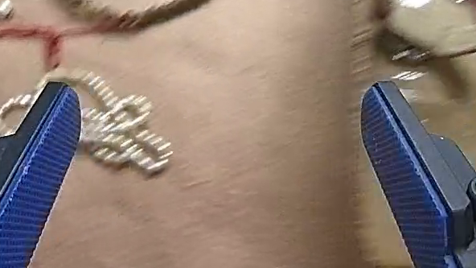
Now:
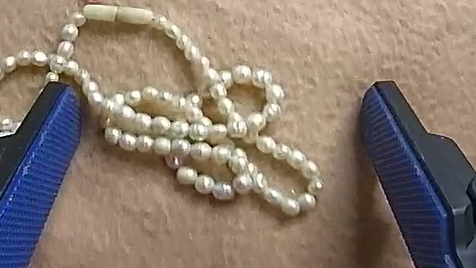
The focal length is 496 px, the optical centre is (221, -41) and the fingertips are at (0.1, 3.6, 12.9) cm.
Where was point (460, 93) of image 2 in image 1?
[252, 106]
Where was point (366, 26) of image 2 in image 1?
[198, 71]
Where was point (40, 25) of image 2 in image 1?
[26, 83]
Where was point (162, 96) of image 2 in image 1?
[88, 113]
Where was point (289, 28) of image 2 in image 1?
[155, 75]
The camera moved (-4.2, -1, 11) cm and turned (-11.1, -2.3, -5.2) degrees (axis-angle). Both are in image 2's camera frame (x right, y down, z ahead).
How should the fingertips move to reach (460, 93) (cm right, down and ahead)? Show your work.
Match in image 1: (252, 106)
Lens distortion: too large to triangulate
Depth ≈ 11.3 cm
Right of the camera ≈ 6.1 cm
Down from the camera ≈ 3.5 cm
Offset = (right, down, depth) − fingertips = (6.1, 3.5, 11.3) − (0.1, 3.6, 12.9) = (6.0, -0.1, -1.6) cm
Between the fingers? no
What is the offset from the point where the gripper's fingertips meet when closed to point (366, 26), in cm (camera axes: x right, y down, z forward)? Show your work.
Match in image 1: (198, 71)
Lens distortion: small
Without the rotation = (198, 71) rotated by (11.1, 2.3, 5.2) degrees = (213, -28)
Disparity in x = 213 − 366 = -153 px
Pixels from centre = 213 − 221 = -8 px
Depth = (focal length × move right − pixels from centre × move ahead) ÷ disparity = (496 × (-4.2) − (-8) × 11) ÷ (-153) = (-2083.2 − (-88)) ÷ (-153) = -1995.2 ÷ (-153) = 13.0 cm
Right of the camera ≈ 4.0 cm
Down from the camera ≈ 1.8 cm
Offset = (right, down, depth) − fingertips = (4.0, 1.8, 13.0) − (0.1, 3.6, 12.9) = (3.9, -1.8, 0.1) cm
Between the fingers? maybe
